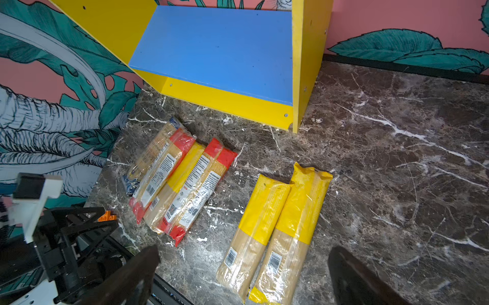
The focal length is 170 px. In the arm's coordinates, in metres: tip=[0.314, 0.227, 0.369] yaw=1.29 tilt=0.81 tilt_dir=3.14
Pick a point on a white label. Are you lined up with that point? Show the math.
White label: at (211, 181)
Spot straight below the gripper: (282, 225)
Error right in the image ≈ -0.180 m
Error up in the image ≈ 0.100 m
Image right, in the arm's axes = (cos(yaw), sin(yaw)) = (cos(1.29), sin(1.29)) = (0.277, 0.961)
Image up, in the arm's axes = (-sin(yaw), cos(yaw)) = (-0.961, 0.277)
Move = error right * image right + error up * image up = -0.180 * (0.277, 0.961) + 0.100 * (-0.961, 0.277) = (-0.146, -0.145) m
Target = tip + move = (0.314, 0.227) + (-0.146, -0.145) = (0.168, 0.082) m
Distance to move = sqrt((-0.146)^2 + (-0.145)^2) = 0.206 m
Lined up (within 0.02 m)? 0.206 >= 0.02, so no
